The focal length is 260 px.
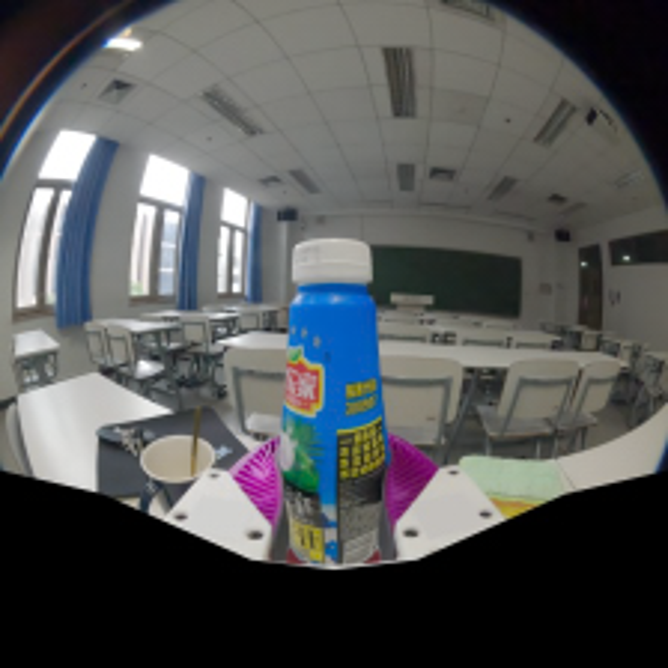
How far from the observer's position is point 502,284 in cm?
502.4

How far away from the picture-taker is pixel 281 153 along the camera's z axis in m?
2.934

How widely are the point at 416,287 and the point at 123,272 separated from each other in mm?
5514

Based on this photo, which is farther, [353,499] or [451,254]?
[451,254]

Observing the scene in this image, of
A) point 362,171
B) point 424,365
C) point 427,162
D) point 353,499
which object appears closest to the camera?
point 353,499

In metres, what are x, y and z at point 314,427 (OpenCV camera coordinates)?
(-0.008, 0.038, 0.099)

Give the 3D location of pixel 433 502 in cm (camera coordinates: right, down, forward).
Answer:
(3.6, 6.2, 7.5)

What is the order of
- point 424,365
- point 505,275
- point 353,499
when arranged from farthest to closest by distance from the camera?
point 505,275, point 424,365, point 353,499

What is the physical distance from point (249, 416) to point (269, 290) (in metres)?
5.287

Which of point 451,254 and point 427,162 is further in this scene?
point 451,254

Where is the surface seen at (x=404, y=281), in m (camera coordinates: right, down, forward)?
(1.540, -1.128, 5.553)

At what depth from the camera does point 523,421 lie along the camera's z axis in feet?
3.335

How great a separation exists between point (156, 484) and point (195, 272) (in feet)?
14.505

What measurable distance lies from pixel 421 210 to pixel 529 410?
5.540 metres

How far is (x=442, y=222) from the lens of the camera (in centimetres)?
531.5

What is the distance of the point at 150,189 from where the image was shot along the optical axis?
8.847ft

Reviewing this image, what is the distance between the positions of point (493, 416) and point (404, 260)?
4855mm

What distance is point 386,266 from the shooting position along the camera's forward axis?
561.6 cm

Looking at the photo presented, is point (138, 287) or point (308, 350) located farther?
point (138, 287)

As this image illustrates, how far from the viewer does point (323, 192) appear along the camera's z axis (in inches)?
180.28

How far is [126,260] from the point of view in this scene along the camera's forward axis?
103.49 inches

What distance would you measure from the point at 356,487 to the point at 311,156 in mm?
3937

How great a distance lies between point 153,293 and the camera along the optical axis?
3.313 metres
